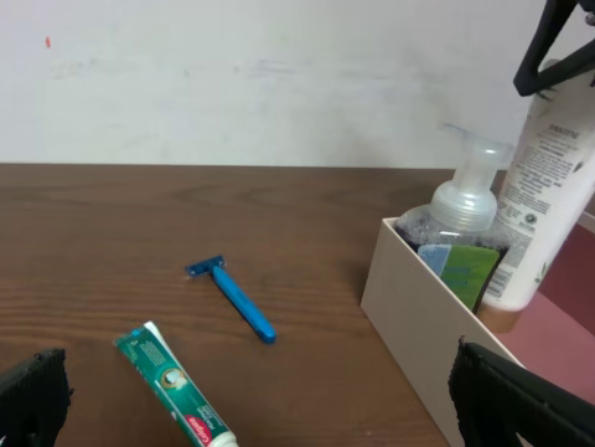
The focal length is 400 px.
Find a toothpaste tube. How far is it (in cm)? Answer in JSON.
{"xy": [143, 345], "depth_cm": 29.9}
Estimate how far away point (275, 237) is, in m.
0.456
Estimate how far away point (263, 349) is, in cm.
31.8
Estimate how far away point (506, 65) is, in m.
0.571
